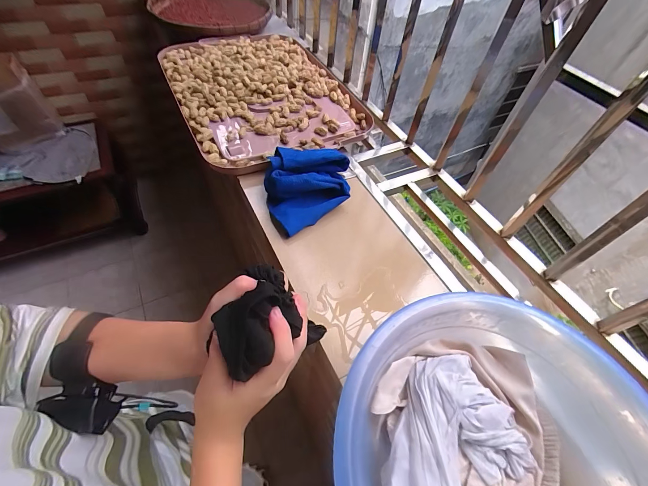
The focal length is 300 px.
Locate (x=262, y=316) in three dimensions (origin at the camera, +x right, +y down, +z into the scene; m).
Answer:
(-0.048, 0.058, 0.239)

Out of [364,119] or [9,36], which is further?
[9,36]

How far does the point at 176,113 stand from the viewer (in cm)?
170.7

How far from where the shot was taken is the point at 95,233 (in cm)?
168.4

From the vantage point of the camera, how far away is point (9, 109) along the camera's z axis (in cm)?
133.0

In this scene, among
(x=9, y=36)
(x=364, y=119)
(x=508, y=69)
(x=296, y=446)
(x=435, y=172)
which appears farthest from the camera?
(x=9, y=36)

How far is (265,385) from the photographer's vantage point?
251mm

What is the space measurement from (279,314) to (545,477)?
36.9cm

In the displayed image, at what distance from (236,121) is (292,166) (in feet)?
0.869

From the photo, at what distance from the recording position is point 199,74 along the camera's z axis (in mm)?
829

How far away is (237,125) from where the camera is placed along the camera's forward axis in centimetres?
71.8

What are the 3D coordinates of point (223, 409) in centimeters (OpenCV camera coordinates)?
(-8.2, 13.6, 24.8)

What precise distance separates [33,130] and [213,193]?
2.743 feet

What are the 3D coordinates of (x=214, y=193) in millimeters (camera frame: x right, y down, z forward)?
(-675, -305, 1879)

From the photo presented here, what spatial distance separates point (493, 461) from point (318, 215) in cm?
42.8

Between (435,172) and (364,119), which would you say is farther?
(364,119)

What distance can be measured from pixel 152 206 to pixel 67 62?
78.4cm

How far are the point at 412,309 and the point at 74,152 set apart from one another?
67.64 inches

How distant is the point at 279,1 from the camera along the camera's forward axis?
124.6 centimetres

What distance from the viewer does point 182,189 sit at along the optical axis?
1.914m

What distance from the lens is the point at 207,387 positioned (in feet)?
0.814

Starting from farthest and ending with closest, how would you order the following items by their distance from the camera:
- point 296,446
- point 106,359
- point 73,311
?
1. point 296,446
2. point 73,311
3. point 106,359

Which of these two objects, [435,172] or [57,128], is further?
[57,128]
